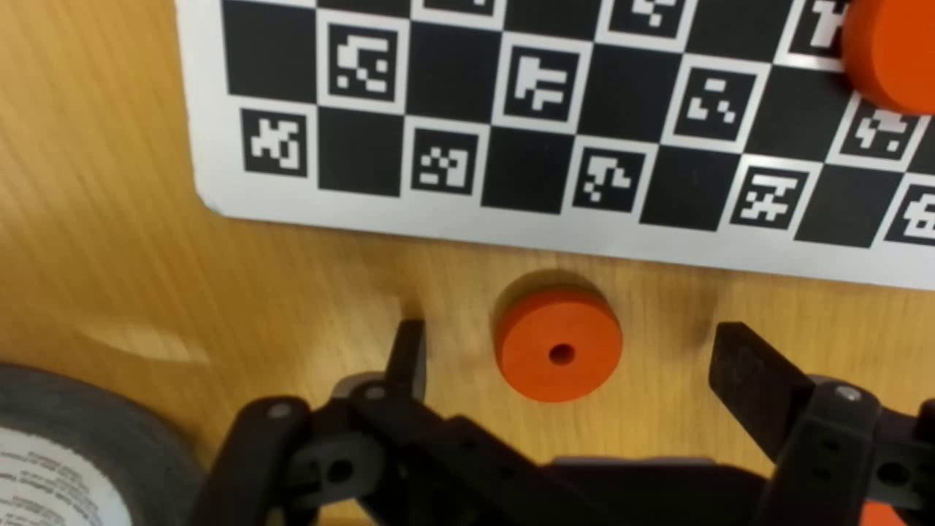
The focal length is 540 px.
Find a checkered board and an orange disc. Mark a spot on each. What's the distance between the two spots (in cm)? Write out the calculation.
Checkered board: pixel (624, 128), depth ≈ 12.5 cm
Orange disc: pixel (559, 337), depth ≈ 15.3 cm
Gap in the image plane ≈ 5.4 cm
Depth gap = 15.3 - 12.5 = 2.8 cm
Total distance = √(gap in the image plane² + depth gap²) = √(5.4² + 2.8²) = 6.1 cm
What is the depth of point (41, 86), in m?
0.126
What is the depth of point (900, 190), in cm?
13.1
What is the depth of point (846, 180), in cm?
13.0
